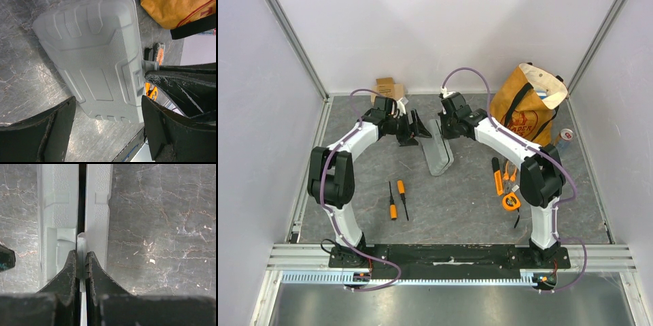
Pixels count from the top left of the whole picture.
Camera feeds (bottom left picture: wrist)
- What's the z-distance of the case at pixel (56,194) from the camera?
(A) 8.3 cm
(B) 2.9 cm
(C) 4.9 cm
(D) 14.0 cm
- D
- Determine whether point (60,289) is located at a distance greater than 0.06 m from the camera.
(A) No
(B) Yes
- B
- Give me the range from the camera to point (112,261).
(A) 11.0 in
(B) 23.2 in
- A
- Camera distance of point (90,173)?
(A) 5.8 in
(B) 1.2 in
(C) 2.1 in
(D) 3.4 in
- A
